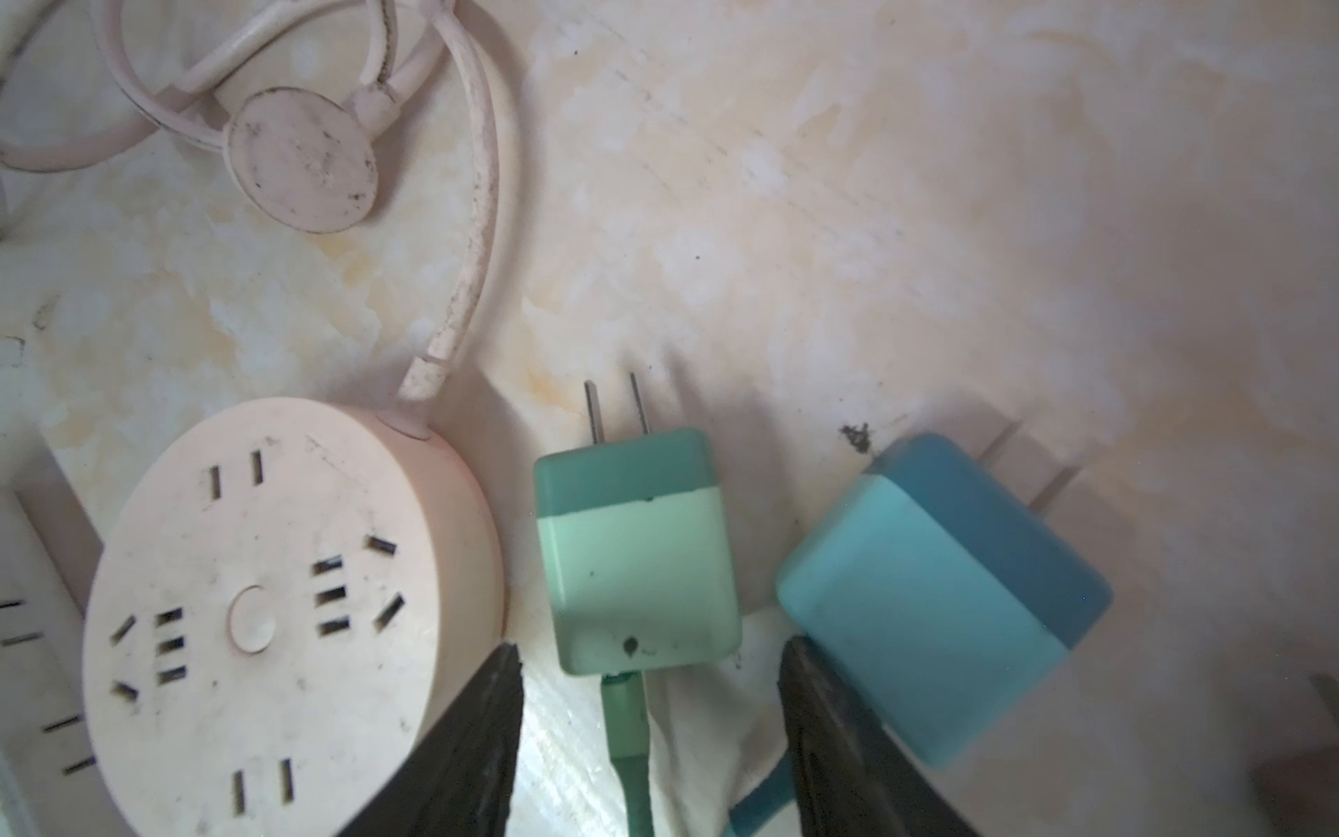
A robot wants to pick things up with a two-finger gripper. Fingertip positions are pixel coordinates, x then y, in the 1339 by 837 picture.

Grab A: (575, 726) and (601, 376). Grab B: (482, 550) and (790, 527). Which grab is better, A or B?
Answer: A

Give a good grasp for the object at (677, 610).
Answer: [[641, 363], [674, 740]]

